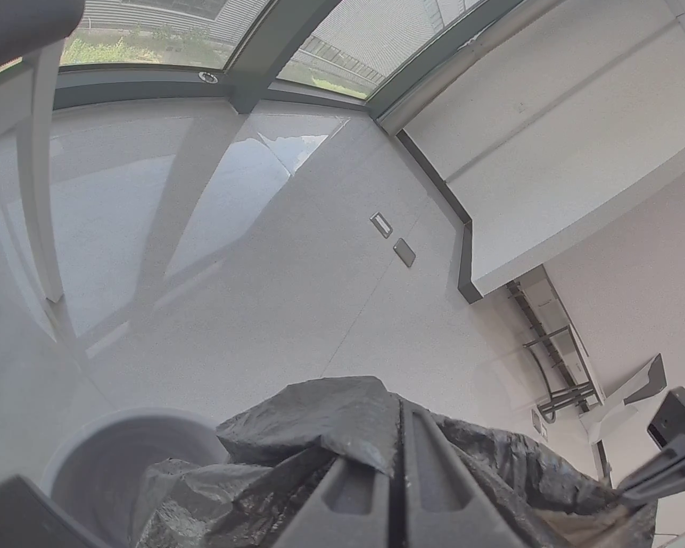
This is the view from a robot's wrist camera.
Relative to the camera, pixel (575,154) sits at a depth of 1.61m.
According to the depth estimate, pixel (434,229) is 1.73m from the camera.
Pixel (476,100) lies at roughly 1.92m from the camera.
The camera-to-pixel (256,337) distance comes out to 0.58m.
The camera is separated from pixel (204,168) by 0.69m.
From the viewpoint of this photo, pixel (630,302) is 1.87m away.
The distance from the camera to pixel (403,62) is 1.75m.
